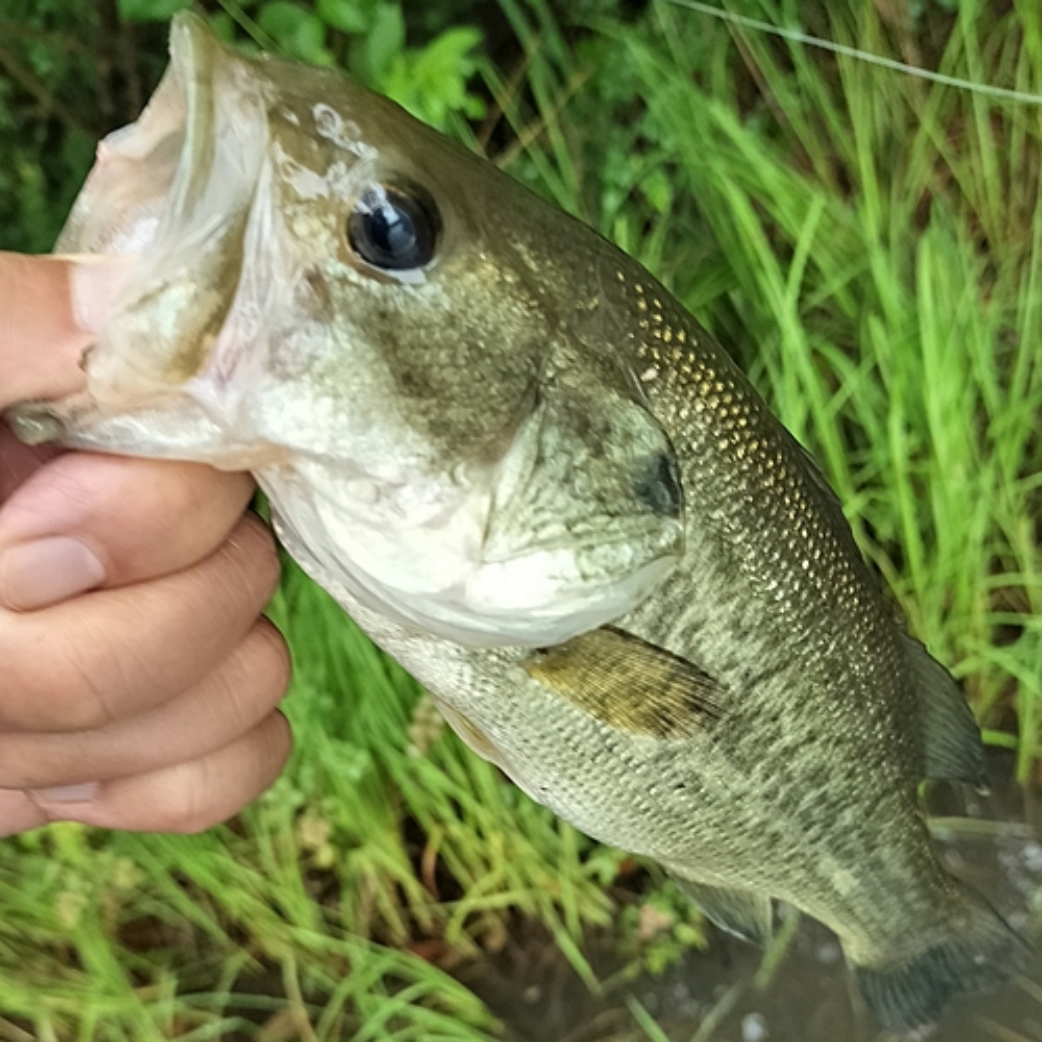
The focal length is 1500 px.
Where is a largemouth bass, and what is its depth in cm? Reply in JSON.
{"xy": [534, 499], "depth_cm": 30.2}
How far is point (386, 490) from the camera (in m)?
0.290
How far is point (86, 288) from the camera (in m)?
0.267
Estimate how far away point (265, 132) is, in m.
0.269
